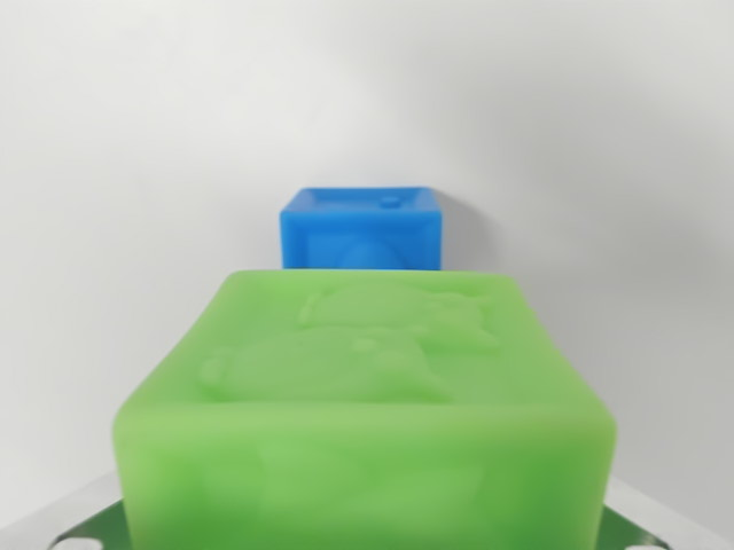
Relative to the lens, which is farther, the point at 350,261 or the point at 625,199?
the point at 625,199

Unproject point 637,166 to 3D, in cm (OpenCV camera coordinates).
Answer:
(10.6, -4.5, 23.7)

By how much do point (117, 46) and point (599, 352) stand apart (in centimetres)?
23.6

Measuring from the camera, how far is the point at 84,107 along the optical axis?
0.231 m

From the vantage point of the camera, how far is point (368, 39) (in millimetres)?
224

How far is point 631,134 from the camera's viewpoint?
23.3 cm

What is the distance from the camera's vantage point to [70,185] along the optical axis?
0.239 m

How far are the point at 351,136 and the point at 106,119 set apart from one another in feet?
0.320

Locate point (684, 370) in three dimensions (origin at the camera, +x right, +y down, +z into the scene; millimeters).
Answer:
(138, 42, 262)

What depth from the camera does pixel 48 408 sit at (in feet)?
0.878

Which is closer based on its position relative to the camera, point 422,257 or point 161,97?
point 422,257

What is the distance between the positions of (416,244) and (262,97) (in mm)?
91

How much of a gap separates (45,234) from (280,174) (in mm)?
102

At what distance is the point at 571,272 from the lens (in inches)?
9.81

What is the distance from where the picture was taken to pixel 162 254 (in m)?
0.248

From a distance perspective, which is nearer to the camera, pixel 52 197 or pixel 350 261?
pixel 350 261

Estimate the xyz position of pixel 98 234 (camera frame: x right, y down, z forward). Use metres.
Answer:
(-0.117, -0.018, 0.245)

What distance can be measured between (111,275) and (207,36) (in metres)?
0.107

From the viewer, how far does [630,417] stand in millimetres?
269

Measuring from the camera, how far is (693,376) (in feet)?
0.862

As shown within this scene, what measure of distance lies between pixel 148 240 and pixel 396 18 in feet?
0.441
